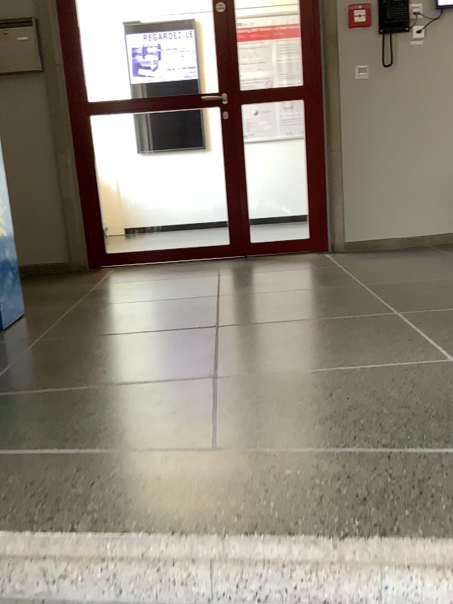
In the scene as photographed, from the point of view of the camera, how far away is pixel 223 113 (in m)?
4.57

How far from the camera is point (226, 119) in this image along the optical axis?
4575mm

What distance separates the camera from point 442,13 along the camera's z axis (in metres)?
4.43

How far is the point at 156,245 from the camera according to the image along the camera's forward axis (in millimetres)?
4901

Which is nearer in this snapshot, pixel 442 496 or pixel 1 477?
pixel 442 496

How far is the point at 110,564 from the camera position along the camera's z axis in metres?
1.31

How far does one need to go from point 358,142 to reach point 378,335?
8.13 ft

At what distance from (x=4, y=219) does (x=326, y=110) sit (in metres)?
2.39

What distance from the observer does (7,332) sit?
9.59 feet

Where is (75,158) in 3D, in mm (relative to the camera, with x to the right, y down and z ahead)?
(-1006, -956, 4604)

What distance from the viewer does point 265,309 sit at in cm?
301

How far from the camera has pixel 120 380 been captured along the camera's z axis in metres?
2.13

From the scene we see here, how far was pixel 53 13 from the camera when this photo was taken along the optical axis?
14.6 ft

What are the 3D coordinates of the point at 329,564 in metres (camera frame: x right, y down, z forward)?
(0.19, 0.47, 1.23)

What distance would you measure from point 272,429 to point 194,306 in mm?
1604

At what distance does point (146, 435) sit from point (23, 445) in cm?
30

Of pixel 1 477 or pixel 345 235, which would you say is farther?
pixel 345 235

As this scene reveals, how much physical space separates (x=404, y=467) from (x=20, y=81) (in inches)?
155

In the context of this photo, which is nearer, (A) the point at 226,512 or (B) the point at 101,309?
(A) the point at 226,512

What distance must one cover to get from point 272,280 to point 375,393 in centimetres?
198

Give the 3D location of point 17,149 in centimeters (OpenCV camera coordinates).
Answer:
(-138, -101, 457)

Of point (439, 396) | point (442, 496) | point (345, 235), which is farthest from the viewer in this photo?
point (345, 235)

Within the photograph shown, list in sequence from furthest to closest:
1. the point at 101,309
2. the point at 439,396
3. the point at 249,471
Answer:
the point at 101,309, the point at 439,396, the point at 249,471
